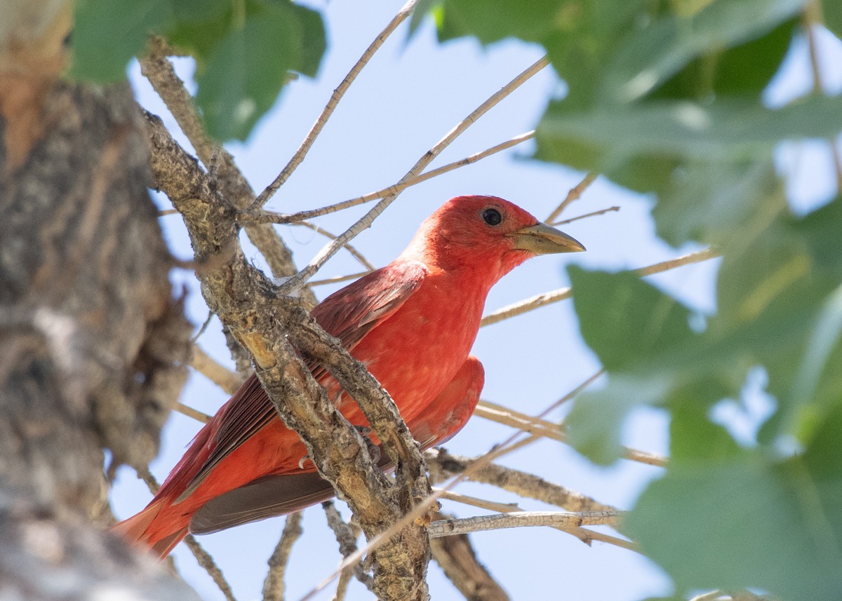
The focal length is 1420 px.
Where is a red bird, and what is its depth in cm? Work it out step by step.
Pixel: (387, 341)
Opposite edges: (148, 546), (535, 219)
Apparent span = sqrt((535 - 148)**2 + (546 - 219)**2) = 507 px
Actual span ~ 15.8 cm
Depth = focal length * actual span / apparent span = 1420 * 15.8 / 507 = 44.3 cm
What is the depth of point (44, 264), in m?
0.25
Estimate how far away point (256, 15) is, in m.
0.25
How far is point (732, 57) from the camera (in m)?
0.24
